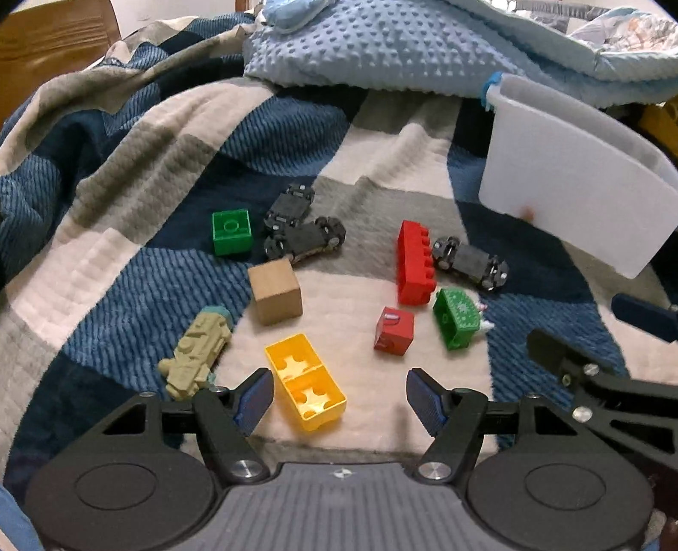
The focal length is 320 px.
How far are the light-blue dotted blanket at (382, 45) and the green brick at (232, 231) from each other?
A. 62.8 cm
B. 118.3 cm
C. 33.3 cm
C
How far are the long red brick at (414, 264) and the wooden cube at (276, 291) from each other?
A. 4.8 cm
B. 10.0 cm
B
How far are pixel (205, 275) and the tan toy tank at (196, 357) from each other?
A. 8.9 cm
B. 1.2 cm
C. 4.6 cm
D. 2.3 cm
A
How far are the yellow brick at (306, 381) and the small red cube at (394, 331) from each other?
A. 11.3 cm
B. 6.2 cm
B
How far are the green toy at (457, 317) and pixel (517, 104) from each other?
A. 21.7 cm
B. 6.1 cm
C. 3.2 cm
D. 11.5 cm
A
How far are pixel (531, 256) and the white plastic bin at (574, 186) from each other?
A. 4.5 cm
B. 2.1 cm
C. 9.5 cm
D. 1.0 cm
C
